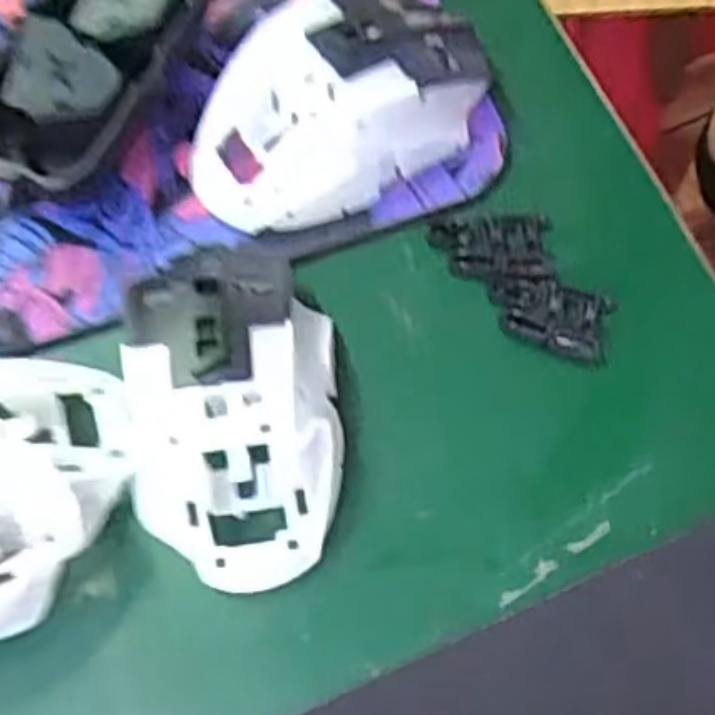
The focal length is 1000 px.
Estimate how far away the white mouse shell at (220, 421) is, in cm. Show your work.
Edge pixels: (222, 248), (248, 596)
Physical size ≈ 11.2 cm
Size in the image = √((248 − 222)² + (596 − 248)²) = 349 px
Depth = focal length × physical size ÷ size in the image = 1000 × 11.2 ÷ 349 = 32.1 cm
